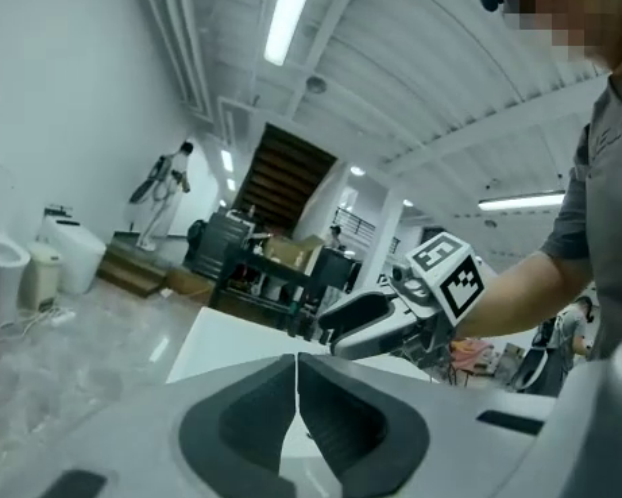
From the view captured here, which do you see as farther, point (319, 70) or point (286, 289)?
point (286, 289)

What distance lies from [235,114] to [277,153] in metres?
0.940

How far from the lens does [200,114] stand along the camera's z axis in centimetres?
256.0

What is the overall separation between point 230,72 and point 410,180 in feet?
10.321

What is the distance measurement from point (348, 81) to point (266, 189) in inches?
99.10

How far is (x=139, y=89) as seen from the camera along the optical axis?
136.8cm

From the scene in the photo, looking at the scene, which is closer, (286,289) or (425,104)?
(425,104)

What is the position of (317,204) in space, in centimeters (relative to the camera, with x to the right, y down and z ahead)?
(12.8, -80.7, 364.1)

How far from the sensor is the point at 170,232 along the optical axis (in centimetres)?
404.9

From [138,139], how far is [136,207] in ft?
3.398

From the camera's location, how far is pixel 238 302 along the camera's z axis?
243.6 centimetres

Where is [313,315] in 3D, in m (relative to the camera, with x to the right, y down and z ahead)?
(0.048, 0.953, 2.843)

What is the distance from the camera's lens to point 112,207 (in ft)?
5.844

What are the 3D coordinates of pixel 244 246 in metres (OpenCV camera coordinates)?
(-0.862, -0.037, 2.561)

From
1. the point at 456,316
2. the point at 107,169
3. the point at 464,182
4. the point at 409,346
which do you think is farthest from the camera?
the point at 464,182

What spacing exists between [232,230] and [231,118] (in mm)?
1777

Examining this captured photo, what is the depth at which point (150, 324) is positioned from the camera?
132.6 cm

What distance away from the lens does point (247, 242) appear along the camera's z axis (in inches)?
101.64

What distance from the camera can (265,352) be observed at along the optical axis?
79.4 cm

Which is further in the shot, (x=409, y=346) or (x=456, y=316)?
(x=409, y=346)

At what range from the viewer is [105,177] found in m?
1.484

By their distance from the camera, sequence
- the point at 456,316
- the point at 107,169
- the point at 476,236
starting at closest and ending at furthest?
the point at 456,316 < the point at 107,169 < the point at 476,236

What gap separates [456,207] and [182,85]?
185.14 inches
